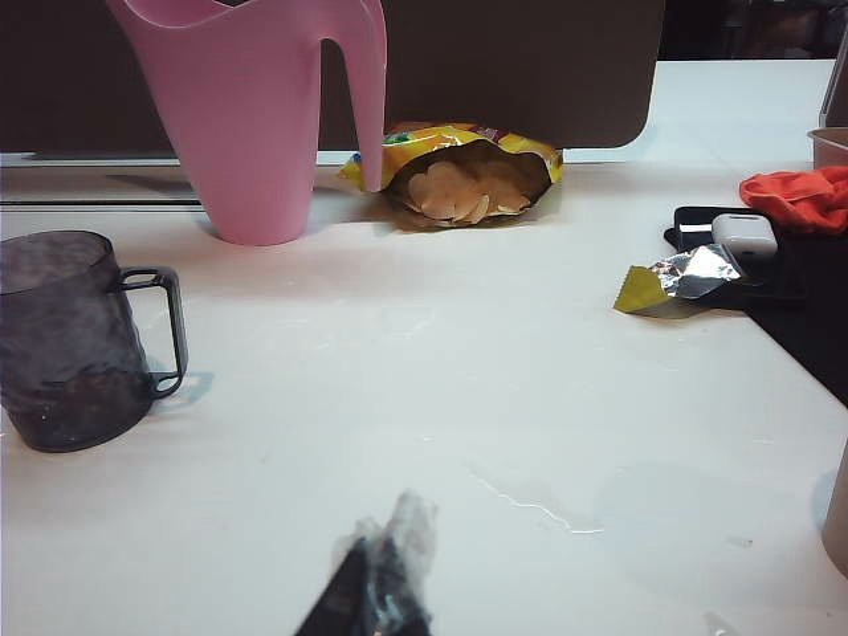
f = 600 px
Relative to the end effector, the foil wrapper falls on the right.
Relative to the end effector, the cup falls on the left.
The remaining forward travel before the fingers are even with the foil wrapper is 307 mm.
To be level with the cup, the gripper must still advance 181 mm.
